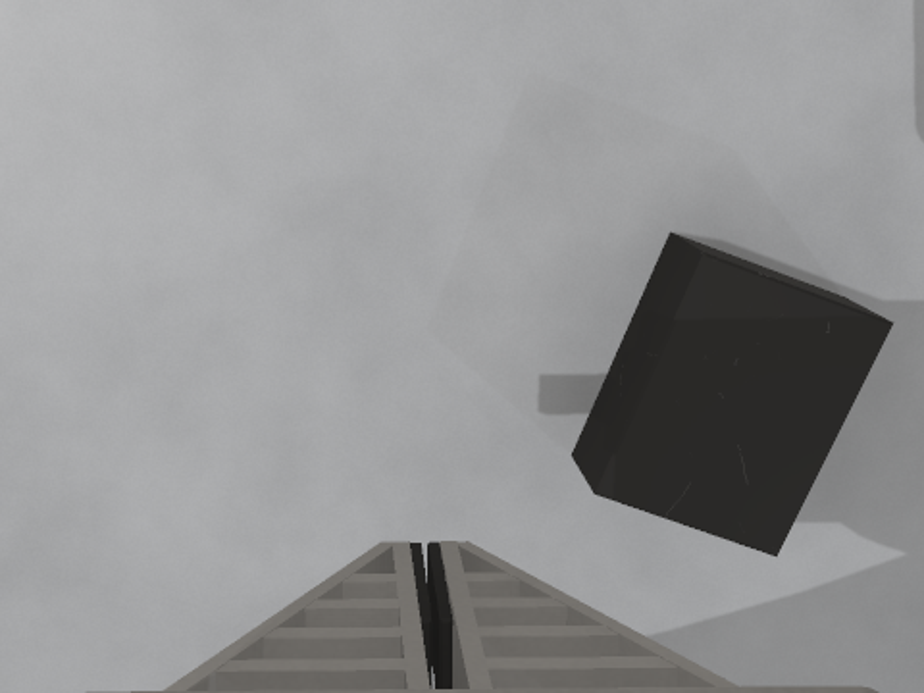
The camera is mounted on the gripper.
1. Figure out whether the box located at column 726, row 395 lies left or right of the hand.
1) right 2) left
1) right
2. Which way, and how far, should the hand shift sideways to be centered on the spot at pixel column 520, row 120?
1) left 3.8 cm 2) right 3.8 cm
2) right 3.8 cm
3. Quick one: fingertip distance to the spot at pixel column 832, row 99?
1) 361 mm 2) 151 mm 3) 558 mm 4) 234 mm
4) 234 mm
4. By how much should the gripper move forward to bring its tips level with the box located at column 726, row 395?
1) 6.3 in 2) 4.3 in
1) 6.3 in
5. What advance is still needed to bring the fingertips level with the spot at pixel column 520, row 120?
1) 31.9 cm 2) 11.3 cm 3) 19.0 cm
3) 19.0 cm
